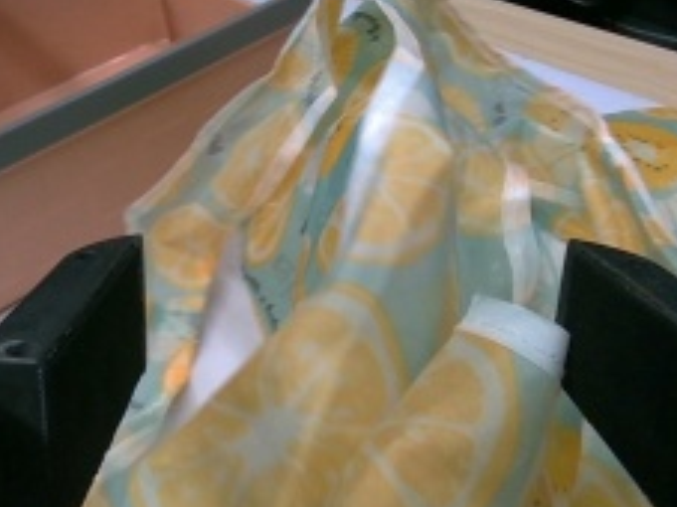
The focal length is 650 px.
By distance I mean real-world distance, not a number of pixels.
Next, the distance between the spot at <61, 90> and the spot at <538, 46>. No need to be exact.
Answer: 337 millimeters.
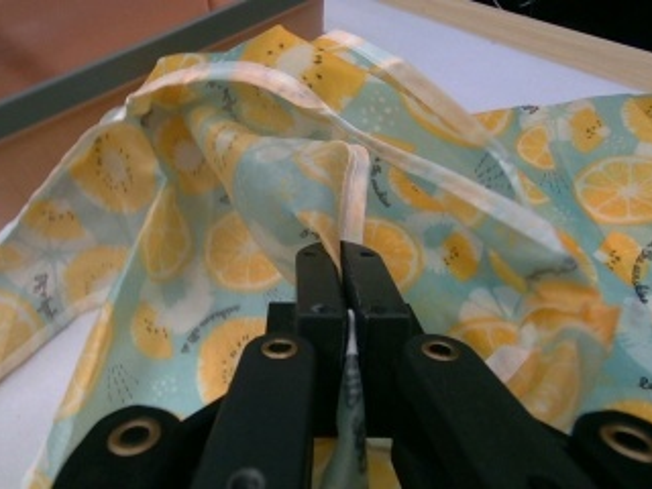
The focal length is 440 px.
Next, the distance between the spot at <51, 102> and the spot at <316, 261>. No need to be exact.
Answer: 176 millimeters.
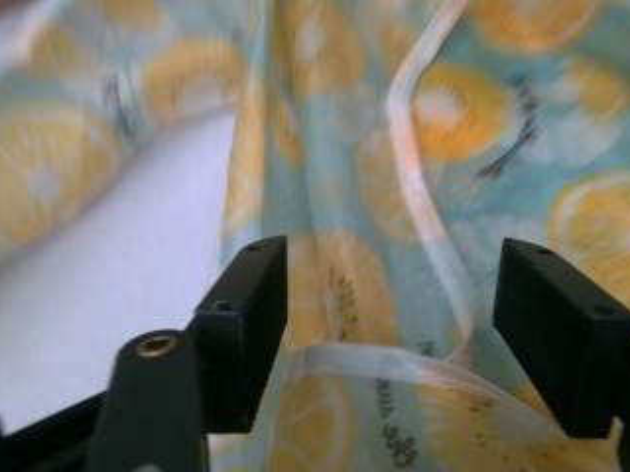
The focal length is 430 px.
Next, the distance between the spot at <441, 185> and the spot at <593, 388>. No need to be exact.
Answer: 66 millimeters.
